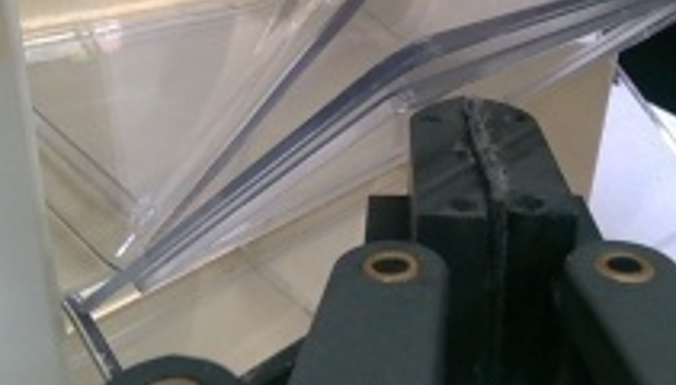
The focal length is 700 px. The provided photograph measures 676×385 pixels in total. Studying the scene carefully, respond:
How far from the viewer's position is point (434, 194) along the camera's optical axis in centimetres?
8.9

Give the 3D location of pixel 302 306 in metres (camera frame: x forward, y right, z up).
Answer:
(0.302, -0.014, -0.048)

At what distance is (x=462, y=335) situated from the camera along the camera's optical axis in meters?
0.085

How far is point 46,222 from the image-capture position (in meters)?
0.123

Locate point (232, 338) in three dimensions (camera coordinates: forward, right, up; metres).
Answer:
(0.281, -0.041, -0.057)

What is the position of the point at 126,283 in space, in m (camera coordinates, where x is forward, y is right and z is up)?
(0.130, -0.038, -0.016)

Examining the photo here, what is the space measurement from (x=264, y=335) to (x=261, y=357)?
0.012 m

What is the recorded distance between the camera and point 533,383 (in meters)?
0.088

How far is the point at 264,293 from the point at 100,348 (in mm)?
172

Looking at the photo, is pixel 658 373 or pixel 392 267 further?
pixel 392 267

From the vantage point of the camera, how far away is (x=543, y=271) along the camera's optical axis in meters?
0.085

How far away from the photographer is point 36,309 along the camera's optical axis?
13.2cm

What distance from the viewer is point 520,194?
0.287 ft

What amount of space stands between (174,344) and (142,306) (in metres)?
0.022

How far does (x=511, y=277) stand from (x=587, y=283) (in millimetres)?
14

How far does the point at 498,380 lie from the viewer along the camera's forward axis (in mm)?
88

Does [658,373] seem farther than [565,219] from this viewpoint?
No

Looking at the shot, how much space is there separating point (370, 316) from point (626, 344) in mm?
24

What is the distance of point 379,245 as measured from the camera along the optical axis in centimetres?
8.0
